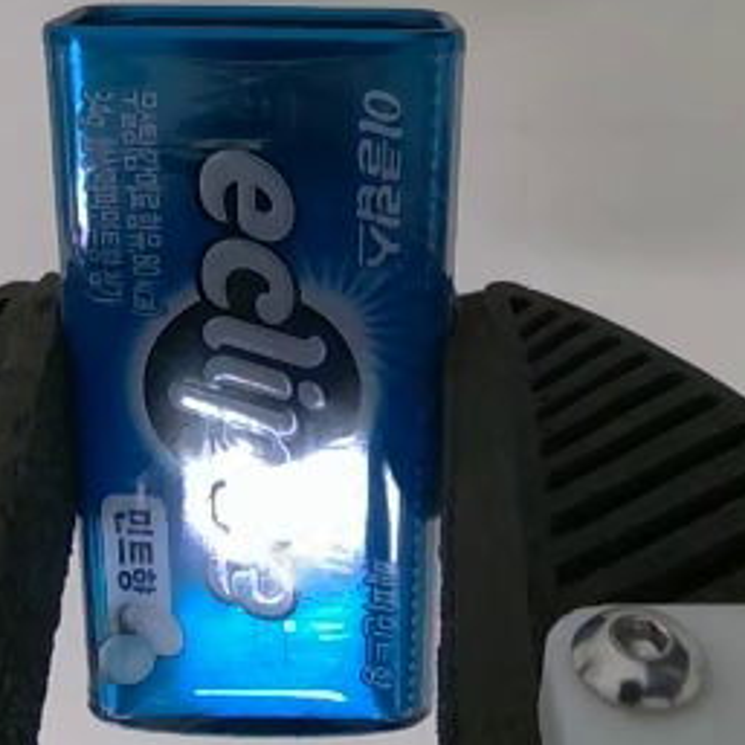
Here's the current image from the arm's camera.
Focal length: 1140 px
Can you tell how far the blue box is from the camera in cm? 10.3
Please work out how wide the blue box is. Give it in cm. 3.5
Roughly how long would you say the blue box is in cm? 7.2
